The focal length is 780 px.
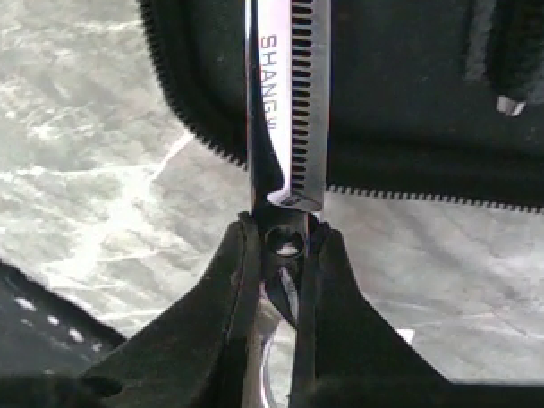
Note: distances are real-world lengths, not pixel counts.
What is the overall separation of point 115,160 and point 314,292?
0.093 m

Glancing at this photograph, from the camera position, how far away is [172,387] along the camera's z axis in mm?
75

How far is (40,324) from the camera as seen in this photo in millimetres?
245

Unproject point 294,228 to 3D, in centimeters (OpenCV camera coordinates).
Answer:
(0.4, 0.4, 13.9)

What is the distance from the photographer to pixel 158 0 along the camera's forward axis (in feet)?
0.460

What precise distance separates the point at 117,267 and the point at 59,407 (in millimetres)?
186

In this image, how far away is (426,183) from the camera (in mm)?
156

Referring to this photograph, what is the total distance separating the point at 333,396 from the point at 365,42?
0.115 m

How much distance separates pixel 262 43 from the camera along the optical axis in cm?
12.7

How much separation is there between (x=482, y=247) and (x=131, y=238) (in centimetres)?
9.0

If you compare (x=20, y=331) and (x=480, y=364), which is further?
(x=20, y=331)

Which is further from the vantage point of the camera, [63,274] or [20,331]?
[20,331]

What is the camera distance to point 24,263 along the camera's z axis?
22.3 centimetres

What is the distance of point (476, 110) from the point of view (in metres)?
0.148

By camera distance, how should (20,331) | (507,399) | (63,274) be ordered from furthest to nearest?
(20,331) → (63,274) → (507,399)

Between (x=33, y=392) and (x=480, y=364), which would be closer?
(x=33, y=392)

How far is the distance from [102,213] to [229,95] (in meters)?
0.061

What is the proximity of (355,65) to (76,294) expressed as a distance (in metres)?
0.124

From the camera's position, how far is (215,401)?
71 millimetres

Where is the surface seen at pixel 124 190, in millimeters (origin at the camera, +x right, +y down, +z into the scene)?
(-36, -4, 193)

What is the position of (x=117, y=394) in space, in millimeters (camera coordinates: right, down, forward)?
(-14, 17, 72)

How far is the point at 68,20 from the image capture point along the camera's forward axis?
15.6cm

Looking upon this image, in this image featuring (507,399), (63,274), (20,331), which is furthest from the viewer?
(20,331)
